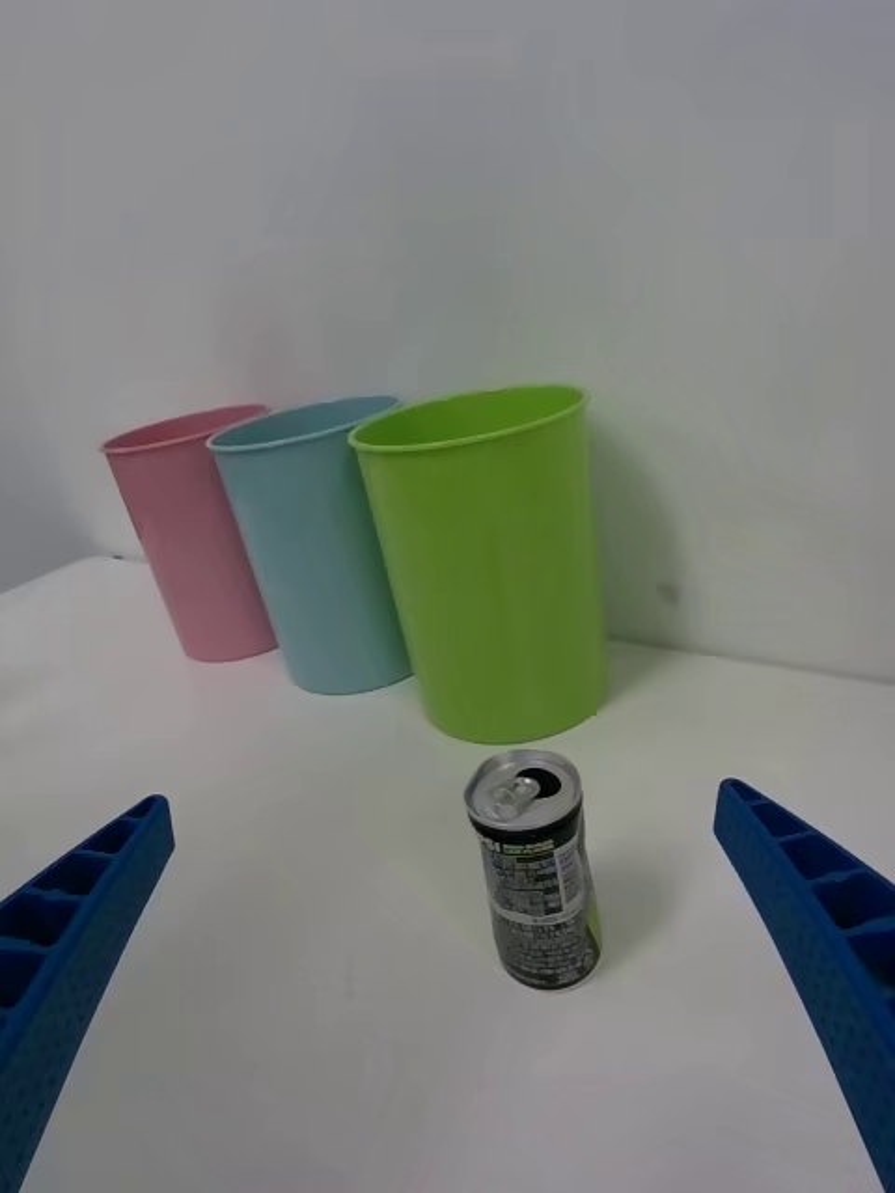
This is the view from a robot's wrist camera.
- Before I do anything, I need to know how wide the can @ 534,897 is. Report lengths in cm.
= 4.5
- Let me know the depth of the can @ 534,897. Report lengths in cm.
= 31.5
